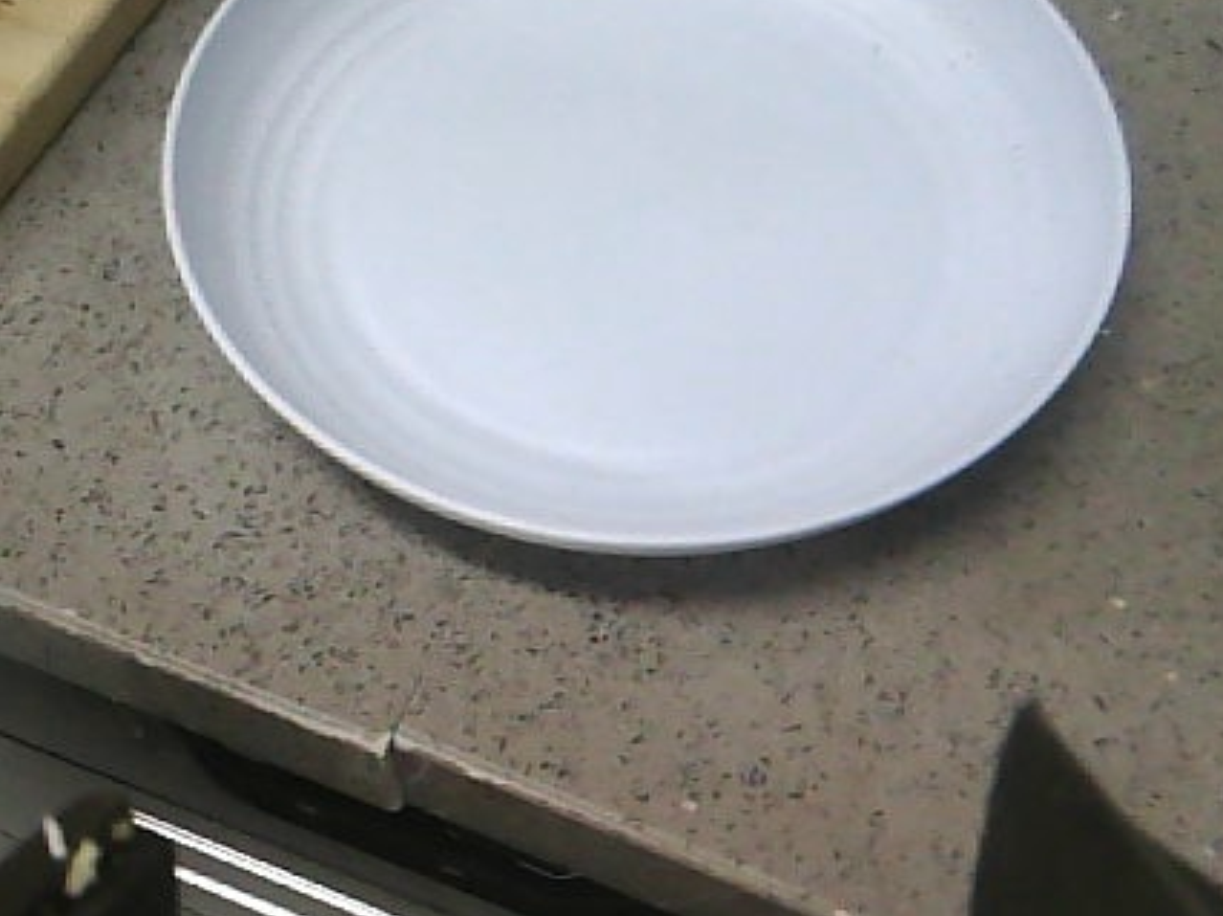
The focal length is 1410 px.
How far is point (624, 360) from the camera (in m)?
0.337
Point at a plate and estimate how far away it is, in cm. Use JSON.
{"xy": [653, 199], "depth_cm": 36.2}
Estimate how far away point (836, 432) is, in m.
0.322
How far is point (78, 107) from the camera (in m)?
0.383
